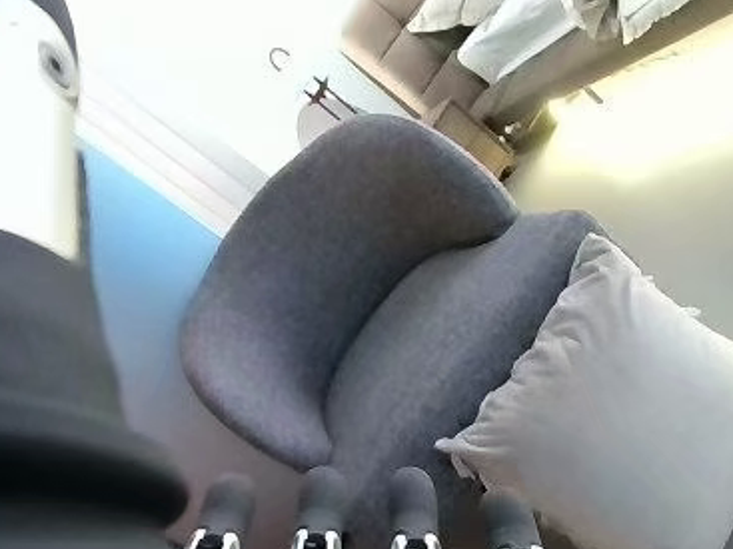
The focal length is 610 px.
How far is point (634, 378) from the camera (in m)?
0.780
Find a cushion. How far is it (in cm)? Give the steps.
Pixel: (636, 424)
Edges: (562, 530), (709, 330)
Span in the image = √((709 − 562)² + (530 − 330)²) = 248 px
Actual span ≈ 31.9 cm
Distance = focal length × actual span ÷ span in the image = 610 × 31.9 ÷ 248 = 78.5 cm
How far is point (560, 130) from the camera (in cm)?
200.4
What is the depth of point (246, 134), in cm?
234.8
